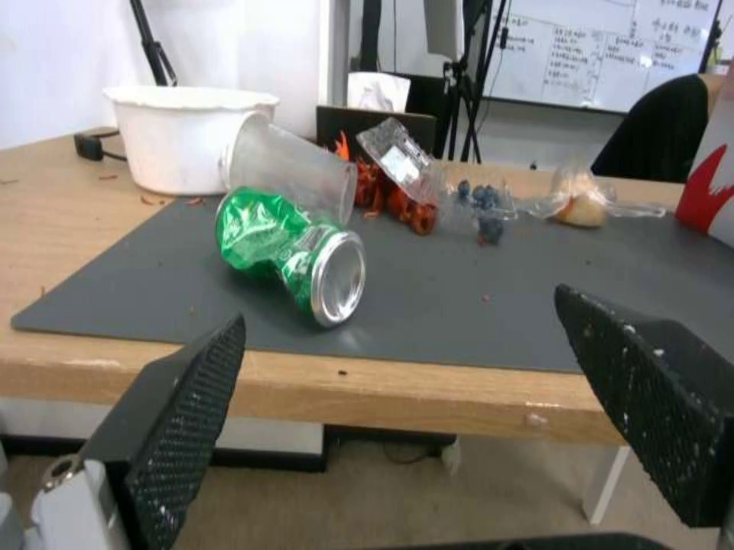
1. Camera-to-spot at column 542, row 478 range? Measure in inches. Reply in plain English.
About 47.7 inches.
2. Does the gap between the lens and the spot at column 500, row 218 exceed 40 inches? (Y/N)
N.
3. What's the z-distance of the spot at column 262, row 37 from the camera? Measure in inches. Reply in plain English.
The spot at column 262, row 37 sits about 29.4 inches away.
